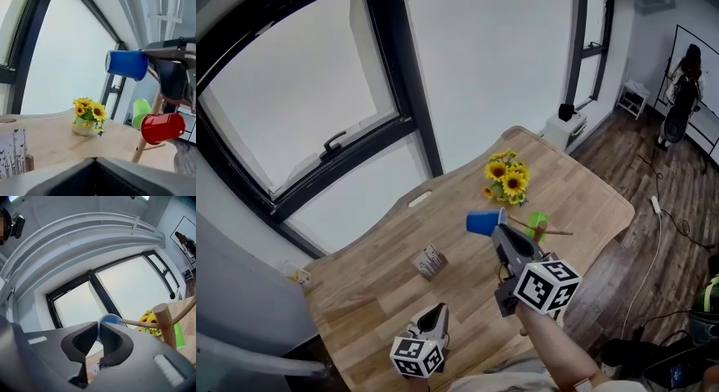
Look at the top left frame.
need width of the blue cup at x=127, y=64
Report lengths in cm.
5.3 cm.
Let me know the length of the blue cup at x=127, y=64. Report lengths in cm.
8.9 cm.
